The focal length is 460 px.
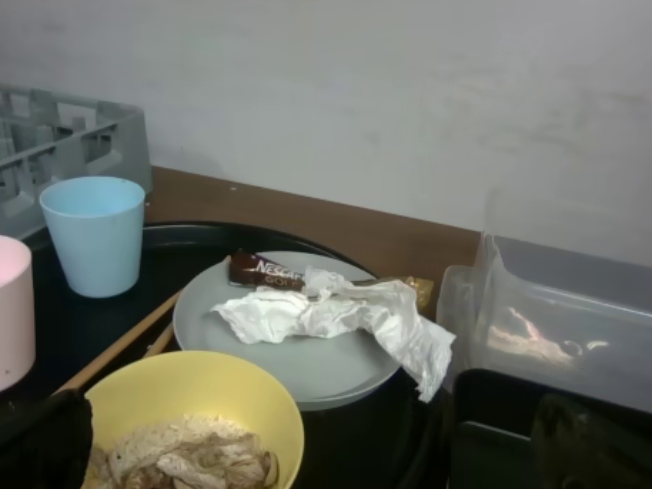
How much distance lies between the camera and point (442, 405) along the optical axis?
32.8 centimetres

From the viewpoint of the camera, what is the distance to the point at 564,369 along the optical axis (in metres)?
0.319

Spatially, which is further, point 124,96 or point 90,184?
point 124,96

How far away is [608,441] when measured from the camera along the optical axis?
0.241ft

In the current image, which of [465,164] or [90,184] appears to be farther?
[465,164]

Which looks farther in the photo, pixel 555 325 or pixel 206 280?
pixel 206 280

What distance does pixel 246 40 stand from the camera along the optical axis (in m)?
0.571

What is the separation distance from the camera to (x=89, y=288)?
1.213ft

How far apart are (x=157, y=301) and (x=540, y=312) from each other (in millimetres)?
296

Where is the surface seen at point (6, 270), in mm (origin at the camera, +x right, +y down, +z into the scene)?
(-206, 17, 289)

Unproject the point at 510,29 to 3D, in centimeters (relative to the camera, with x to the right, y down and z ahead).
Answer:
(19.9, -23.3, 50.5)

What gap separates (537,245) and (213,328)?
1.058 feet

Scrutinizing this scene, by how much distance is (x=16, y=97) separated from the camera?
587 millimetres

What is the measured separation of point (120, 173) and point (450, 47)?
0.400 m

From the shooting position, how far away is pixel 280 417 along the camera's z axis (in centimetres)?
26.5

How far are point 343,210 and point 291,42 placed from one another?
219mm

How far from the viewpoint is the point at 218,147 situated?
64.2cm

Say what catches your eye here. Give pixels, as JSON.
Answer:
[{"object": "clear tub", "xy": [628, 332]}]
